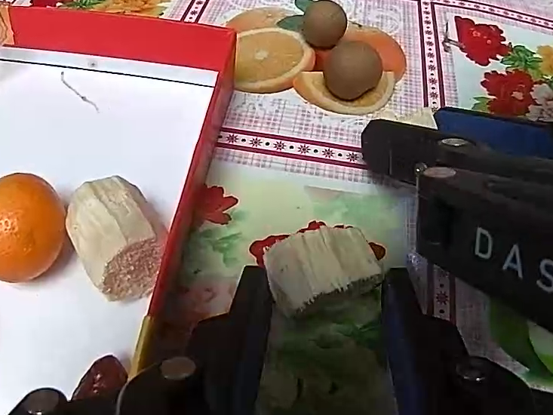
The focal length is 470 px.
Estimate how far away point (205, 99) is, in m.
0.179
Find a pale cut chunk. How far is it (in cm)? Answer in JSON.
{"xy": [324, 268], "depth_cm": 10.8}
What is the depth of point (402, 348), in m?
0.089
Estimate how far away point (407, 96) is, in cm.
20.2
